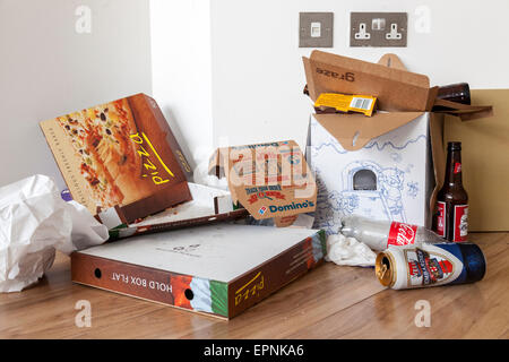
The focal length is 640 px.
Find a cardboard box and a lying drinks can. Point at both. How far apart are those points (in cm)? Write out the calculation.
Cardboard box: at (203, 265), depth: about 91.2 cm
Lying drinks can: at (430, 265), depth: about 94.2 cm
Difference across the image: about 33.4 cm
Depth difference = 94.2 - 91.2 = 3.0 cm
Straight-line distance = sqrt(difference across the image^2 + depth difference^2) = sqrt(33.4^2 + 3.0^2) = 33.5 cm
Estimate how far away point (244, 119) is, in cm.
137.3
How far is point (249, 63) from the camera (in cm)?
135.7
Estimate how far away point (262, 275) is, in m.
0.917
